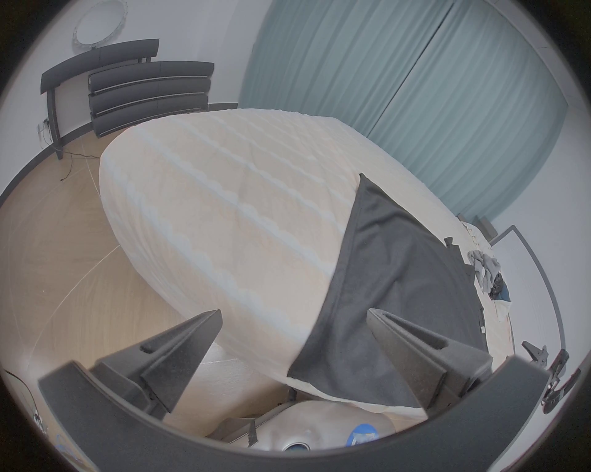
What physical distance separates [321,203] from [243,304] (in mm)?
176

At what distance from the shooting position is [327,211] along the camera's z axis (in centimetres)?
23.3

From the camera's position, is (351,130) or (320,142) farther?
(351,130)

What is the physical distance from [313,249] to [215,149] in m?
0.22

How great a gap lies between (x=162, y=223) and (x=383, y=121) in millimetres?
1750

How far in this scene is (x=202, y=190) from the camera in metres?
0.17

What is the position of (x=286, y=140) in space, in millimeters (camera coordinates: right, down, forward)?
(-20, -232, 349)

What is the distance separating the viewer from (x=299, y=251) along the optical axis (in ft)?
0.57

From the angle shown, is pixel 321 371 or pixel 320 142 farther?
pixel 320 142

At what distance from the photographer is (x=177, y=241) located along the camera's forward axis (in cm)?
13.5

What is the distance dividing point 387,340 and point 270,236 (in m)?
0.14

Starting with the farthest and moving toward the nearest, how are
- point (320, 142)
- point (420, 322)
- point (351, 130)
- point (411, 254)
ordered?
point (351, 130) > point (320, 142) > point (411, 254) > point (420, 322)

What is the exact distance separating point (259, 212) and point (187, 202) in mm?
82

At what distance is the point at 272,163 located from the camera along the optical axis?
25.9 cm

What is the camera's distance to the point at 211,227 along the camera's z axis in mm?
150

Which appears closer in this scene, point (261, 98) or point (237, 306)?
point (237, 306)

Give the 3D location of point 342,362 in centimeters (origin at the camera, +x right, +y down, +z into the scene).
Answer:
(4.7, 12.4, 12.8)

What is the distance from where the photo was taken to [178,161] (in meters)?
0.18

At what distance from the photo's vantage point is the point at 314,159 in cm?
33.2

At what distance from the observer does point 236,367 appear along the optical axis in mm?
377

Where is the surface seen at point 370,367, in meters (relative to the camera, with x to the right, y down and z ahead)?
(0.080, 0.137, 0.127)

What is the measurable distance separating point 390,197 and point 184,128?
1.665 feet

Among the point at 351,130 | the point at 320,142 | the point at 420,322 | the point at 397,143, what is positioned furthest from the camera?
the point at 397,143
